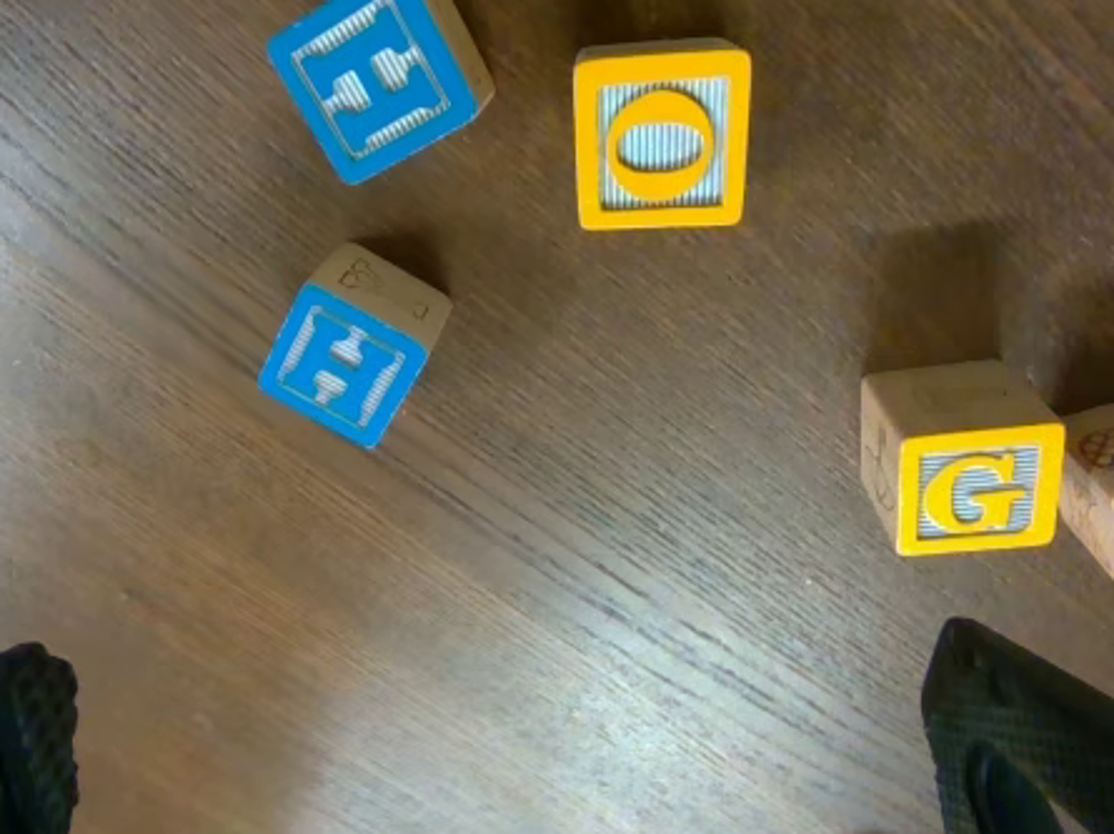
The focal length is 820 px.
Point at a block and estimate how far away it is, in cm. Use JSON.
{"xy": [960, 424], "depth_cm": 16.4}
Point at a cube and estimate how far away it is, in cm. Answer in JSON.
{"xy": [659, 91], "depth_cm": 14.0}
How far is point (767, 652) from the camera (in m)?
0.234
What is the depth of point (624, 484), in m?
0.214
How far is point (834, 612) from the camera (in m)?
0.224
